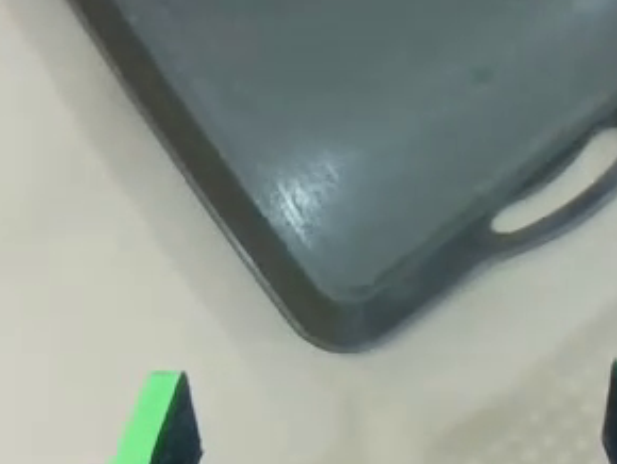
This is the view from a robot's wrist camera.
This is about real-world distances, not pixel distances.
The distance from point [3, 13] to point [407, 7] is 225 mm.
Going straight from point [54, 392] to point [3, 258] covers 74 mm.
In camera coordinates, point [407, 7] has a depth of 378 mm.
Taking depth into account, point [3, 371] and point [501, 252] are 257 mm apart.
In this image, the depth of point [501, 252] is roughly 338 mm.
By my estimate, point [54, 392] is 377 mm from the camera.
